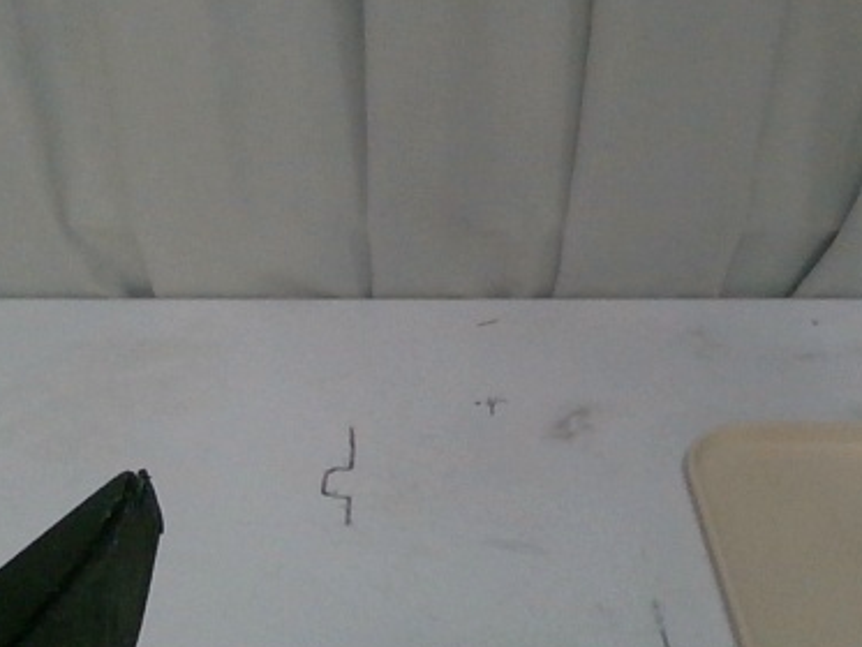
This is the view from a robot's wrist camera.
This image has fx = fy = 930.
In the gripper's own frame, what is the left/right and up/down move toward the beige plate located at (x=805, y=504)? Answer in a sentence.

Getting the TCP in line with the beige plate takes 0.176 m to the right and 0.250 m down.

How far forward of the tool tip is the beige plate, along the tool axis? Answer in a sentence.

The forward offset of the beige plate from the gripper's fingertips along the gripper's pointing direction is 0.260 m.

